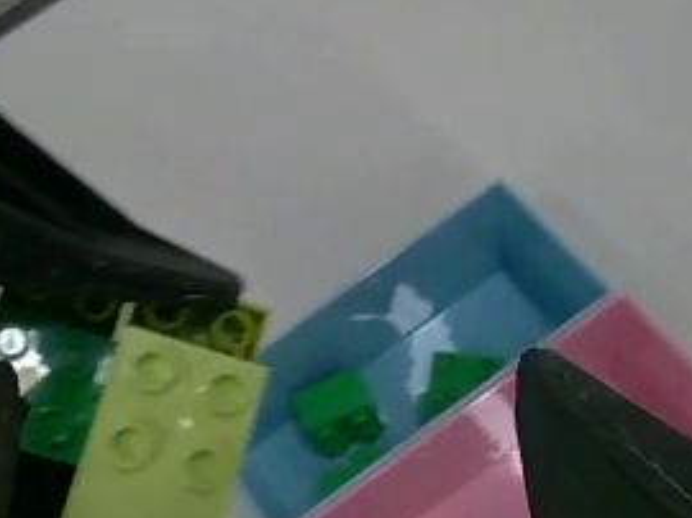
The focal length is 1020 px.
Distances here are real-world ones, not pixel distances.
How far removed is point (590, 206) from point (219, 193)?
19.9 cm

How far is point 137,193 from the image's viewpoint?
0.575 metres

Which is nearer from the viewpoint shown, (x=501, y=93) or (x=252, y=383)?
(x=252, y=383)

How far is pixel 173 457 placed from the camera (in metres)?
0.207

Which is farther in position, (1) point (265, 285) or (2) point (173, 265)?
(1) point (265, 285)

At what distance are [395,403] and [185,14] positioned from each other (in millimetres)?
305

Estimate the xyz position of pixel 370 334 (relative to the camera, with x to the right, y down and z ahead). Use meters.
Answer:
(0.011, 0.035, 0.469)

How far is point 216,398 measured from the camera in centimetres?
21.1

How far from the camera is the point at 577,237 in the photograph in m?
0.500

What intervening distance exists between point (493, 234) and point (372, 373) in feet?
0.285

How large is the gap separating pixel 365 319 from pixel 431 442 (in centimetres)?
7.9

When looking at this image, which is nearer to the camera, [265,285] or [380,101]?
[265,285]

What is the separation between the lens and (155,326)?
223 mm

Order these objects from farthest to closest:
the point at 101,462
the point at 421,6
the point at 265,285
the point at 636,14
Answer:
the point at 421,6 → the point at 636,14 → the point at 265,285 → the point at 101,462

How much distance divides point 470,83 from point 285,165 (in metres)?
0.111

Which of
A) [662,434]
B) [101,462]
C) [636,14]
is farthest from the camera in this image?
[636,14]

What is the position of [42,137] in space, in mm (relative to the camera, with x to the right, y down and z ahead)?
(-187, -75, 614)

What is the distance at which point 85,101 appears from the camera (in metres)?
0.621

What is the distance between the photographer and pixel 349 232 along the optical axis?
1.741 feet

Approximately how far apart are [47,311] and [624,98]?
0.387m

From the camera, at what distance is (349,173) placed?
550mm

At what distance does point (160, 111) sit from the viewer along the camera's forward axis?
60.4 centimetres

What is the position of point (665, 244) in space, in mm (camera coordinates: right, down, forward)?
(151, -7, 489)
